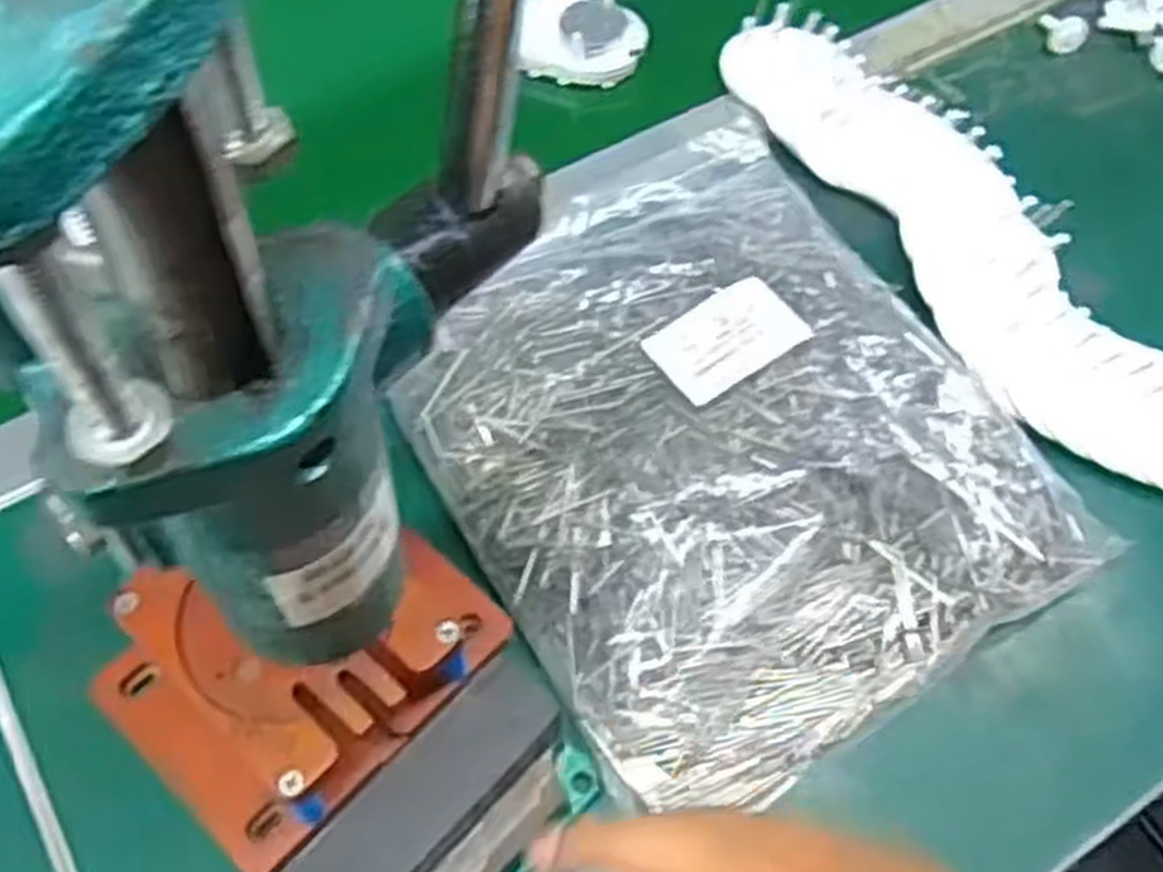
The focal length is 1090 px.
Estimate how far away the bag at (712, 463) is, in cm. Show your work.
Opposite edges: (549, 210), (904, 706)
True size ≈ 25.9 cm
Size in pixels = √((904 − 549)² + (706 − 210)²) = 610 px
Distance = focal length × true size / size in pixels = 1090 × 25.9 / 610 = 46.3 cm
